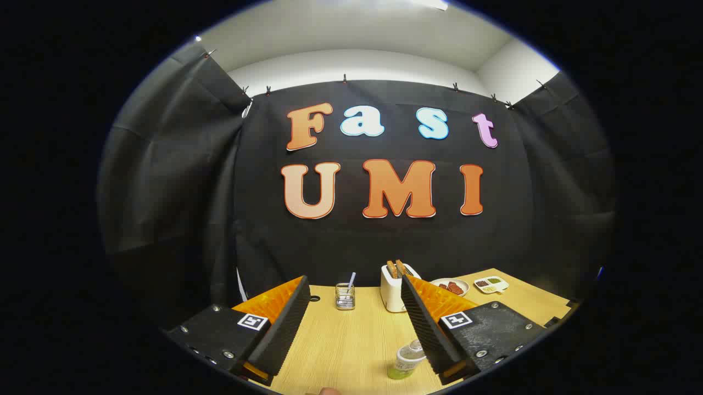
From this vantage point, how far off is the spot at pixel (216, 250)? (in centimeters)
The spot at pixel (216, 250) sits about 69.4 cm away.
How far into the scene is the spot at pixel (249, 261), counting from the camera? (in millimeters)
839 mm from the camera.
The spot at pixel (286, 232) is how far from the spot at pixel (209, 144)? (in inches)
About 27.4 in apart.
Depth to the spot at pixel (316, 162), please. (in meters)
Somewhere near 0.874 m.
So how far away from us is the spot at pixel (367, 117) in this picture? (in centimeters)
Maybe 89.3 cm.
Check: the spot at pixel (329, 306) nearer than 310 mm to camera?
no
